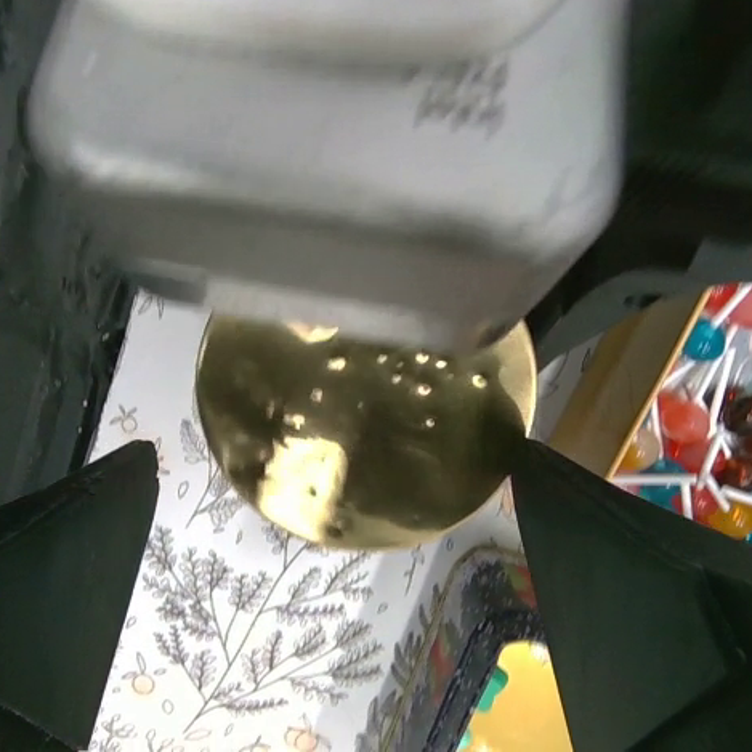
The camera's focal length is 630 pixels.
How far are the tips of the gripper jaws from the round gold lid?
=> Around 7 mm.
